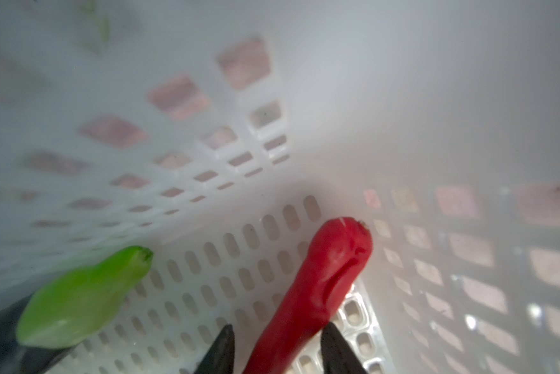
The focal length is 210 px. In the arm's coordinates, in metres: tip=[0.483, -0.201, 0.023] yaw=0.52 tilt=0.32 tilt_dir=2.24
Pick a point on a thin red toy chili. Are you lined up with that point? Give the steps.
Thin red toy chili: pixel (269, 357)
Where the gripper would land: (275, 333)
Offset right in the image ≈ -0.002 m
Offset up in the image ≈ 0.001 m
Image right, in the arm's axes = (cos(yaw), sin(yaw)) = (cos(0.52), sin(0.52)) = (0.868, 0.497)
Image up, in the arm's axes = (-sin(yaw), cos(yaw)) = (-0.497, 0.868)
Move = offset right × image right + offset up × image up = -0.002 × (0.868, 0.497) + 0.001 × (-0.497, 0.868) = (-0.002, 0.000) m
Target = tip + move = (0.483, -0.201) + (-0.002, 0.000) = (0.481, -0.201) m
Length of the move = √((-0.002)² + 0.000²) = 0.002 m
Lined up (within 0.02 m)? 0.002 < 0.02, so yes
